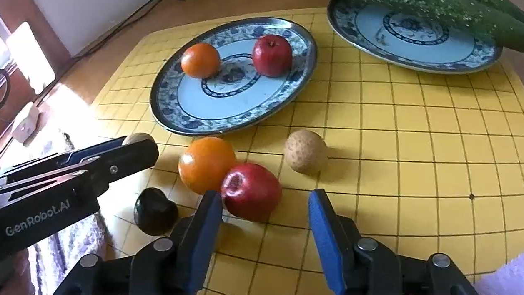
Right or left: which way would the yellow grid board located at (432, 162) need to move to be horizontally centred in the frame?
left
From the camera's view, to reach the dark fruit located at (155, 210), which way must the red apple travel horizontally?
left
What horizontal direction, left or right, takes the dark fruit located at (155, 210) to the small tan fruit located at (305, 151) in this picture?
right
